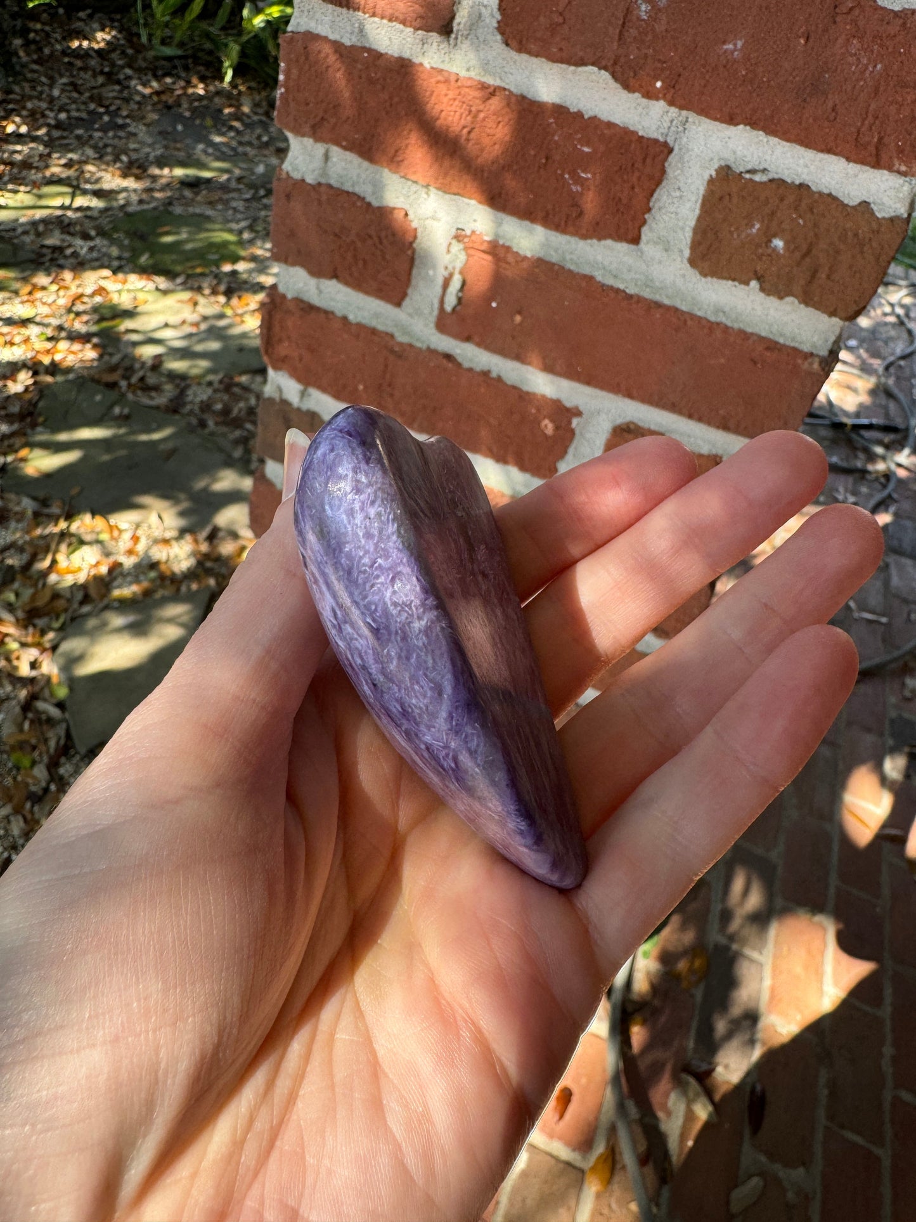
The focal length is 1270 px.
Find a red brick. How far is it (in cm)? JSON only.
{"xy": [627, 344], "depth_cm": 64.6}
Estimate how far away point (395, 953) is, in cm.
54.0
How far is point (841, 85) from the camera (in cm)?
55.4
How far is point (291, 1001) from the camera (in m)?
0.522
